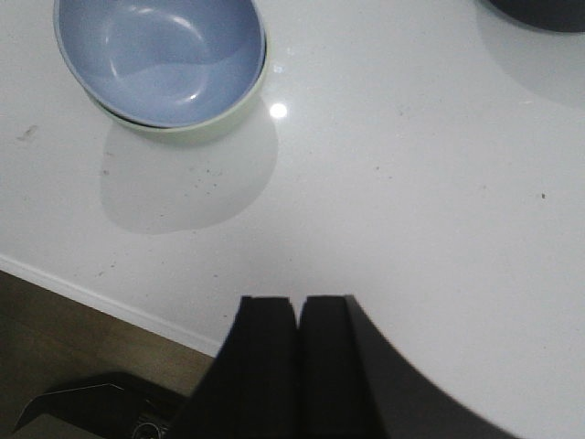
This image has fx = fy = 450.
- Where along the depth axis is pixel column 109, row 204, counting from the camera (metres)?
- Approximately 0.339m
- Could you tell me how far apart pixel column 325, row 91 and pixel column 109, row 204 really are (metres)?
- Approximately 0.193m
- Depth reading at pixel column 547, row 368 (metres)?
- Approximately 0.297m
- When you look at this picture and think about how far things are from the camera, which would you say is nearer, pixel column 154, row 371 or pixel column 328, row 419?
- Pixel column 328, row 419
